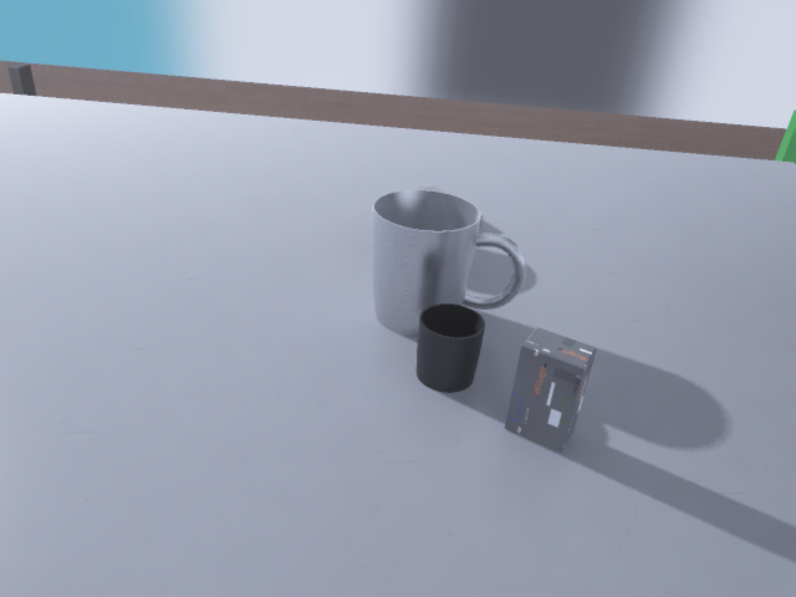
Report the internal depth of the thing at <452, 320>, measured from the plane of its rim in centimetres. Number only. 4
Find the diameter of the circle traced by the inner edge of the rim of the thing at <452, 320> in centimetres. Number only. 4
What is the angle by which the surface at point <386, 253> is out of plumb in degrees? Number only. 2
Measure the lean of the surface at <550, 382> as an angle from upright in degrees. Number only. 0
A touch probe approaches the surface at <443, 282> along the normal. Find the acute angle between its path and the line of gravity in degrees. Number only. 86
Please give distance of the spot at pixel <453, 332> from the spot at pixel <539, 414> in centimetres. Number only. 9
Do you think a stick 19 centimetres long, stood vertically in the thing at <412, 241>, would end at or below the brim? no
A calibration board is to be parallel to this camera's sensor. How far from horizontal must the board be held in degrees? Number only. 60
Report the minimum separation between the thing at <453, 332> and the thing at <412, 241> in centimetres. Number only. 2
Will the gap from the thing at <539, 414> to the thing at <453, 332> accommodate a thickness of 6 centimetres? no
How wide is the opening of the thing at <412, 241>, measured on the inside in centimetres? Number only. 8
